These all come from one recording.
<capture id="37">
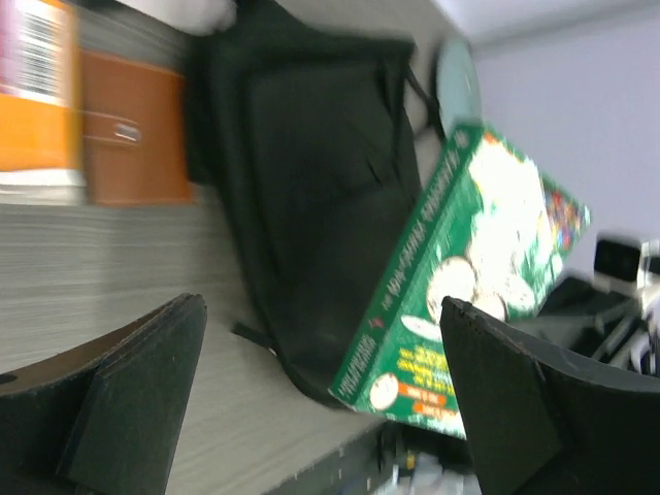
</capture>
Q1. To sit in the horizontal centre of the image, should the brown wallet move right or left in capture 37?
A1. Right

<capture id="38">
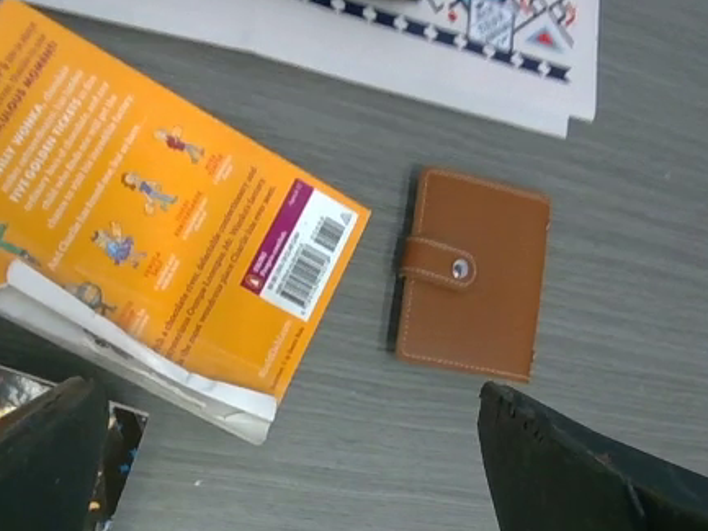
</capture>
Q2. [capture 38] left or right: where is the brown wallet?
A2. Right

